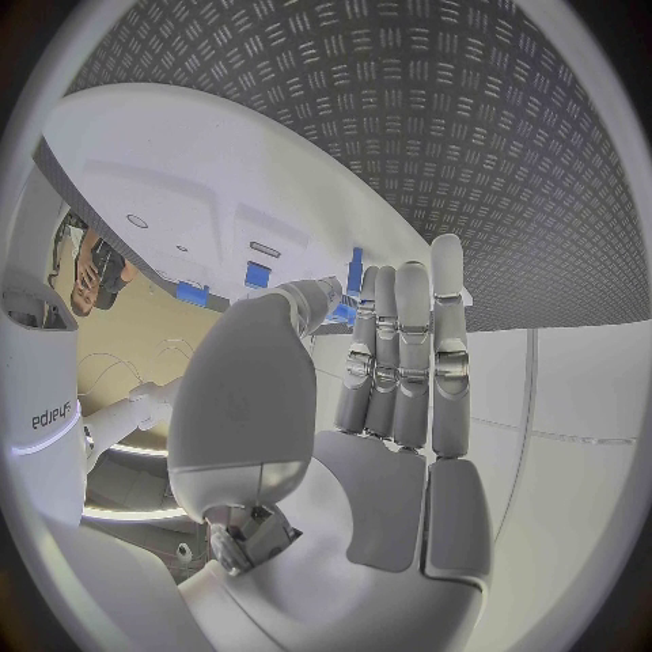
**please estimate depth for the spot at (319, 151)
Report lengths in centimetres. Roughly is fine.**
The depth is 7cm.

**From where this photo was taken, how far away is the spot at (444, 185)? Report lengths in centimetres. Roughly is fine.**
It's roughly 7cm from the lens.

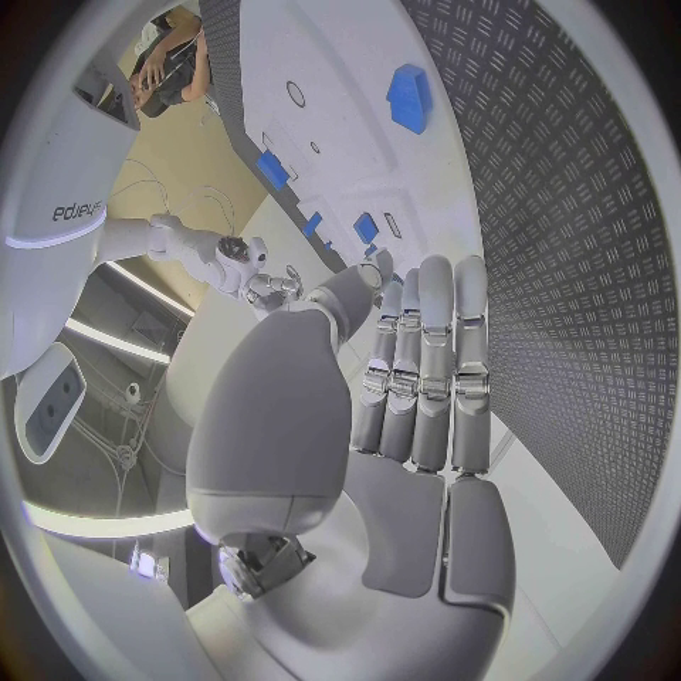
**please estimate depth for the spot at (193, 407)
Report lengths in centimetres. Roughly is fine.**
The depth is 129cm.

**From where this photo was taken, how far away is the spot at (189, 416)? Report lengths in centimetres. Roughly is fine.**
It's roughly 130cm from the lens.

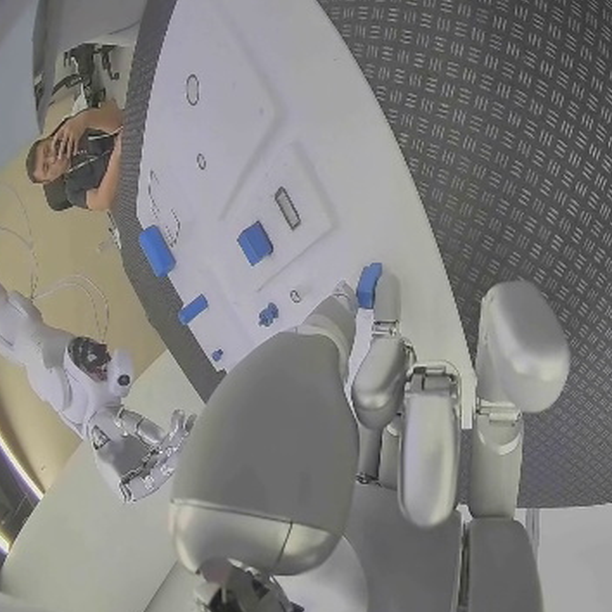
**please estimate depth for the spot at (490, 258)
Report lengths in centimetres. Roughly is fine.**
The depth is 10cm.

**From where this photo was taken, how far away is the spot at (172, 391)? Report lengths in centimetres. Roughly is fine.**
It's roughly 128cm from the lens.

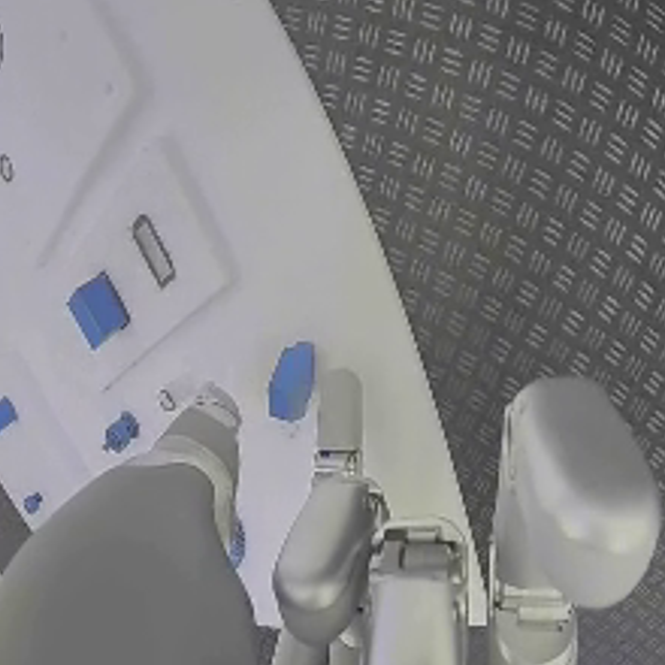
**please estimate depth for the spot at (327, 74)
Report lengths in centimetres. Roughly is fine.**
The depth is 13cm.

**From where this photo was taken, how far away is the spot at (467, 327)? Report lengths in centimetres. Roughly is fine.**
It's roughly 14cm from the lens.

